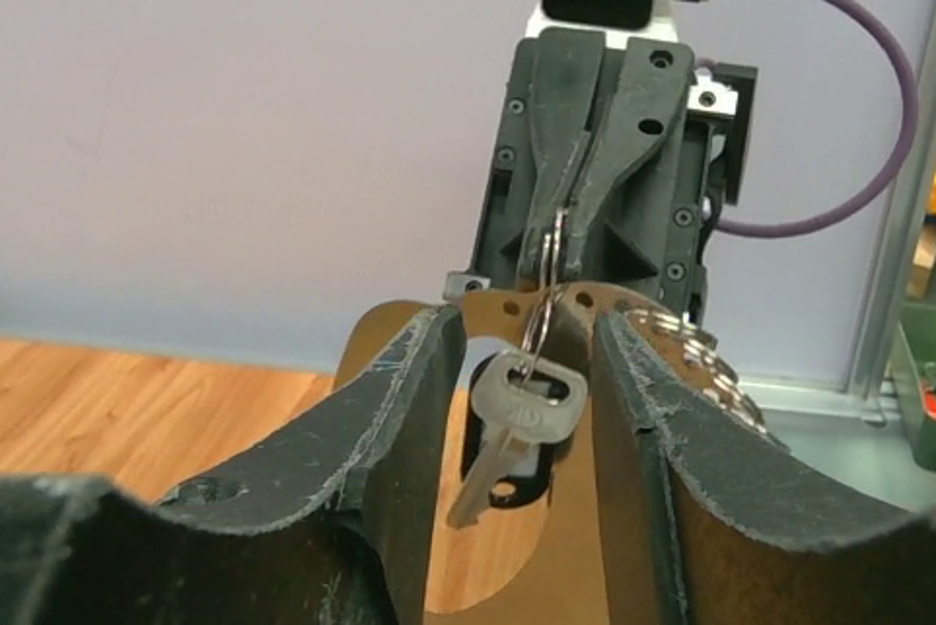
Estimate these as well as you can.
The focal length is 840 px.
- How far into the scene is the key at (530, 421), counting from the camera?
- 17.6 cm
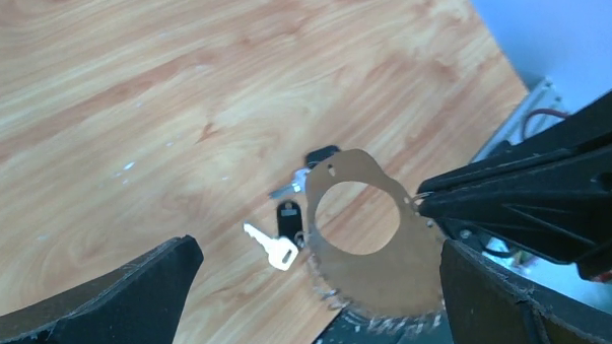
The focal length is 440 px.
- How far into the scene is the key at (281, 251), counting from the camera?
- 39.2 cm
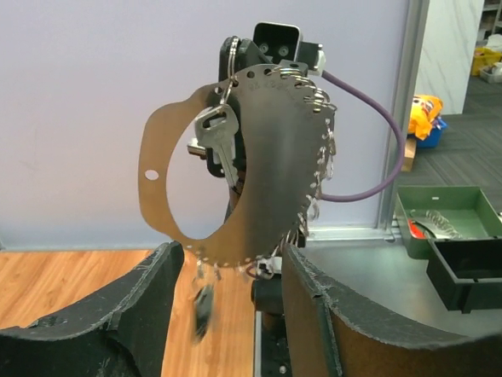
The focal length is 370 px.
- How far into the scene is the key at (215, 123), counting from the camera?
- 20.3 cm
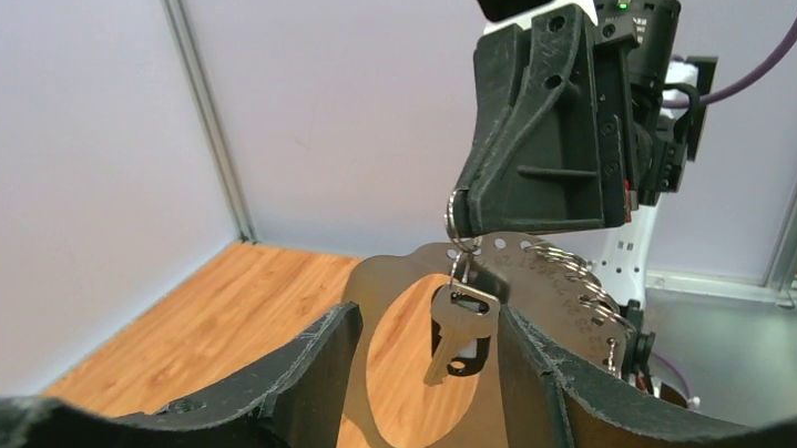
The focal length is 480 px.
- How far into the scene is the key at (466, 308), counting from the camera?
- 16.5 cm
